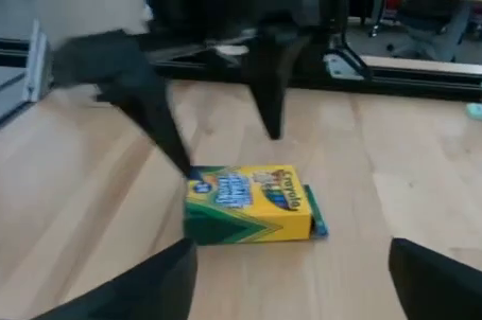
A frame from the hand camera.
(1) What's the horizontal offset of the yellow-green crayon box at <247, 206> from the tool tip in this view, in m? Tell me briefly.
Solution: About 0.020 m left.
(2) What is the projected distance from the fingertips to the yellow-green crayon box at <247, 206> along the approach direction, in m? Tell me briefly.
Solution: 0.147 m more.
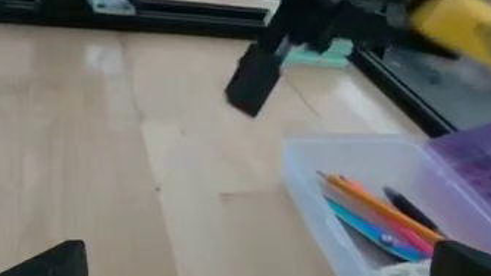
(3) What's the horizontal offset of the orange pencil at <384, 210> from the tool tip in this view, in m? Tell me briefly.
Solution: About 0.118 m right.
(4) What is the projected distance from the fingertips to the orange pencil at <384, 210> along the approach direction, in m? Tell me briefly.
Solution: 0.228 m more.
